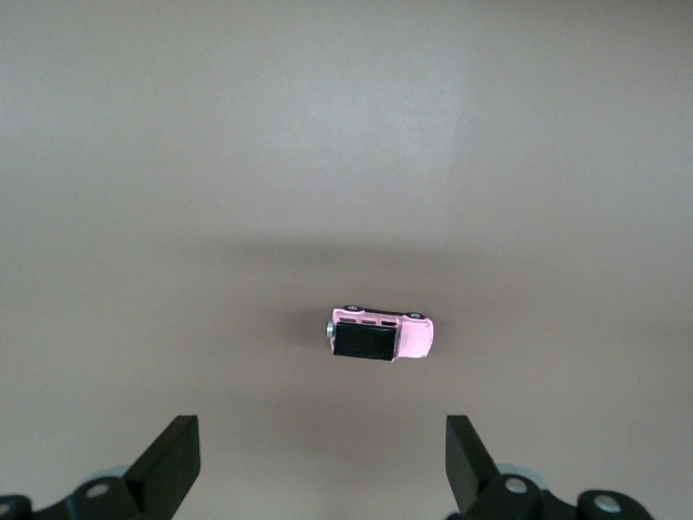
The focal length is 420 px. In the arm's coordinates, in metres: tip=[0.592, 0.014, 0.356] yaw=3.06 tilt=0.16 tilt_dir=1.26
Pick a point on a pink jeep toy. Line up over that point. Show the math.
Pink jeep toy: at (381, 337)
Going straight down, the gripper lands at: (351, 245)
Offset right in the image ≈ 0.034 m
Offset up in the image ≈ -0.099 m
Image right, in the arm's axes = (cos(yaw), sin(yaw)) = (cos(3.06), sin(3.06)) = (-0.997, 0.082)
Image up, in the arm's axes = (-sin(yaw), cos(yaw)) = (-0.082, -0.997)
Move = offset right × image right + offset up × image up = 0.034 × (-0.997, 0.082) + (-0.099) × (-0.082, -0.997) = (-0.026, 0.101) m
Goal = tip + move = (0.592, 0.014) + (-0.026, 0.101) = (0.566, 0.115) m
Length of the move = √((-0.026)² + 0.101²) = 0.104 m
Lined up before the move (within 0.02 m)? 0.104 ≥ 0.02, so no
